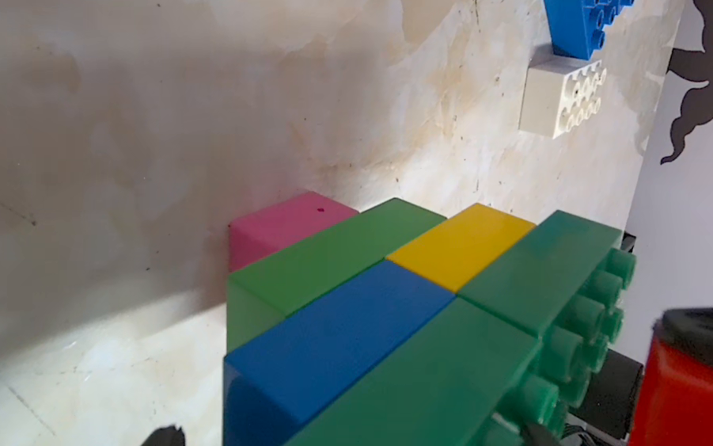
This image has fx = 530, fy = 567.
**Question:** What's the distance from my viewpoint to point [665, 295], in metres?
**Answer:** 0.724 m

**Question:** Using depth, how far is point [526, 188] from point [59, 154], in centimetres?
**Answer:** 27.4 cm

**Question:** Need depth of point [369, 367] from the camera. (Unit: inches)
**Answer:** 3.6 in

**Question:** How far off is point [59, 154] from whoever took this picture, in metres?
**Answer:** 0.096 m

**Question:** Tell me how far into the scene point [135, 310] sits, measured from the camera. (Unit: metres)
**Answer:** 0.122 m

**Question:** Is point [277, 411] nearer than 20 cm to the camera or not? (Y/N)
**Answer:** Y

